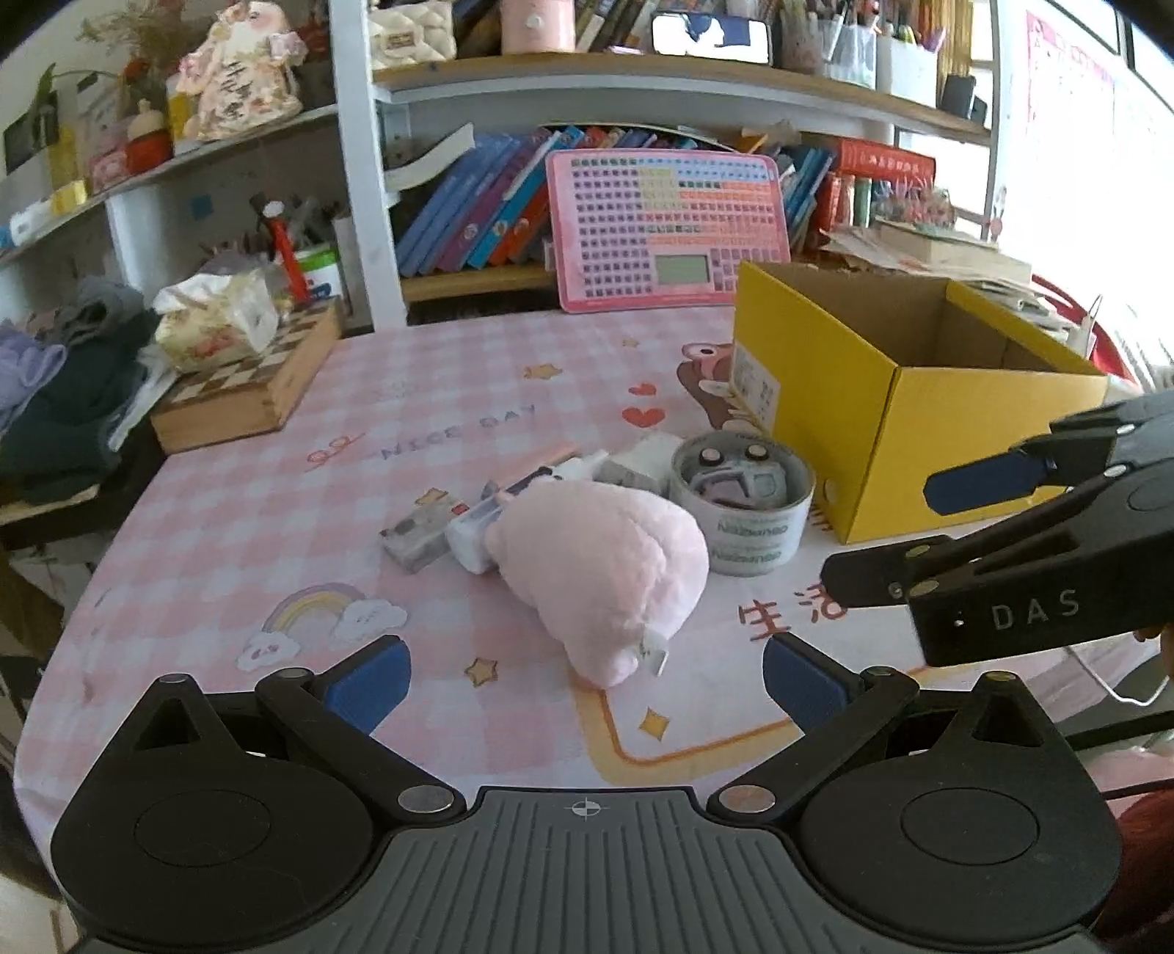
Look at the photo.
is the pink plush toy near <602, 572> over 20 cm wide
nope

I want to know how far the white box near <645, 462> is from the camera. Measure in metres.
The camera is 0.335 m from the white box near <645, 462>.

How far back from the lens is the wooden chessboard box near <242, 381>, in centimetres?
Roughly 42.3 cm.

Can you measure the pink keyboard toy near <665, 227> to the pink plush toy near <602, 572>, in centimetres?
Roughly 56.0 cm.

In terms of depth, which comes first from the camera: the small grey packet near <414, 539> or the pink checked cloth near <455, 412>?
That would be the small grey packet.

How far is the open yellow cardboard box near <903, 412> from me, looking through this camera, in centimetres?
Somewhere near 24.6 cm.

